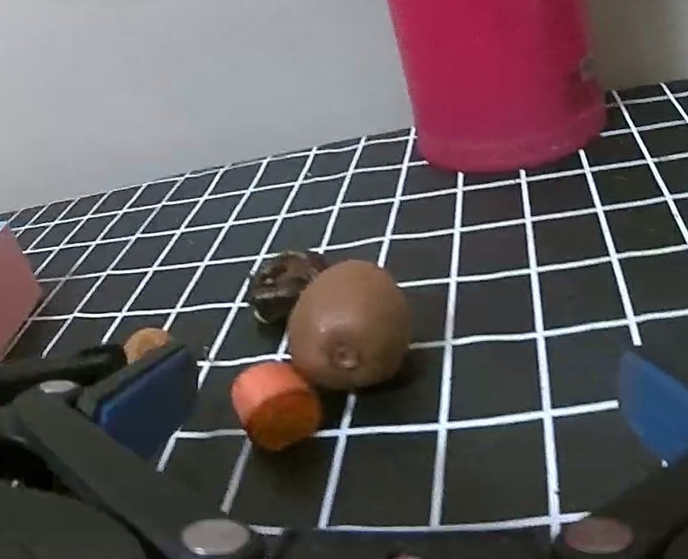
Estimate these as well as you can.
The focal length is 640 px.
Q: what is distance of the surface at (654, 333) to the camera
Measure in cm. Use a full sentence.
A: From the viewpoint of this photo, the surface at (654, 333) is 24.0 cm away.
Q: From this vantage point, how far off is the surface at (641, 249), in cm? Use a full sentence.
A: In this image, the depth of the surface at (641, 249) is roughly 28.7 cm.
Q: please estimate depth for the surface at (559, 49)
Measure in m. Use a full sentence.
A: The camera sees the surface at (559, 49) at a depth of 0.353 m.
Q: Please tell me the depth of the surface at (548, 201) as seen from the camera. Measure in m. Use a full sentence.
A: From the lens, the surface at (548, 201) is about 0.347 m away.
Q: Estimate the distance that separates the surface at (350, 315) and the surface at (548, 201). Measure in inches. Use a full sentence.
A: In the real scene, the surface at (350, 315) and the surface at (548, 201) are separated by 6.3 in, point to point.
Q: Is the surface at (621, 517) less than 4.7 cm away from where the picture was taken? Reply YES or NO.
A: NO
